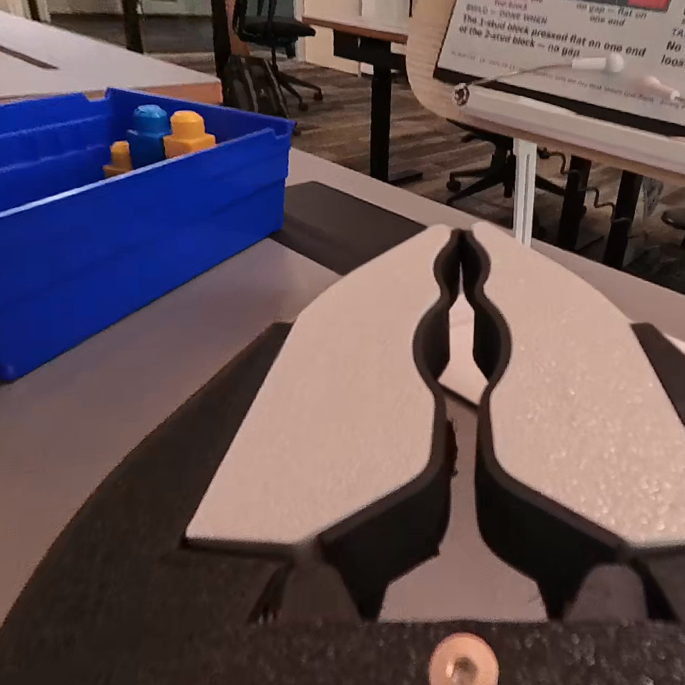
range to the blue bin near (37, 250): 35.5 cm
dist the black mat near (341, 220) to the spot at pixel (596, 53): 34.1 cm
depth gap the black mat near (341, 220) vs the spot at pixel (118, 213): 19.6 cm
farther from camera (the spot at pixel (595, 26) vs the spot at pixel (63, 214)): the spot at pixel (63, 214)
straight-line distance the blue bin near (37, 250) to the spot at pixel (63, 214): 2.4 cm
camera range to the spot at pixel (319, 245): 53.8 cm
the spot at pixel (470, 485) distance to camera: 29.9 cm
depth reading for the spot at pixel (596, 53): 27.3 cm
